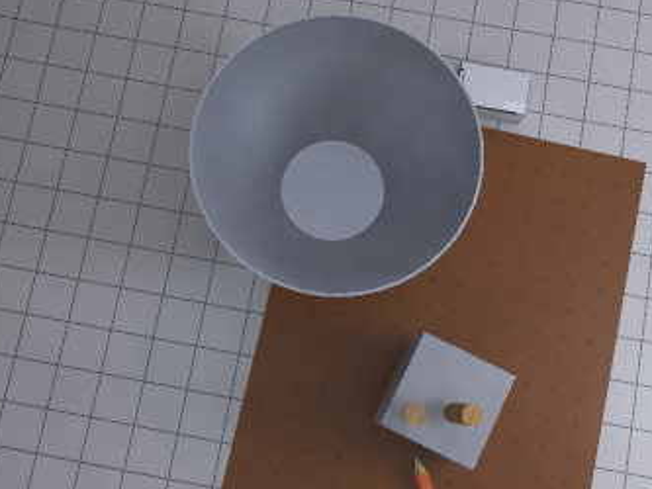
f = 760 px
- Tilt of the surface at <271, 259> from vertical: 27 degrees
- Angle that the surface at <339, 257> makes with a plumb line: 35 degrees
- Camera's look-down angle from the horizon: 79 degrees
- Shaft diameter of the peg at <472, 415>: 0.5 inches
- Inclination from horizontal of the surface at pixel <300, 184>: 0 degrees
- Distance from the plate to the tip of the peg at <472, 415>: 2.4 inches
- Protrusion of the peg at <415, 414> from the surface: 0.3 inches
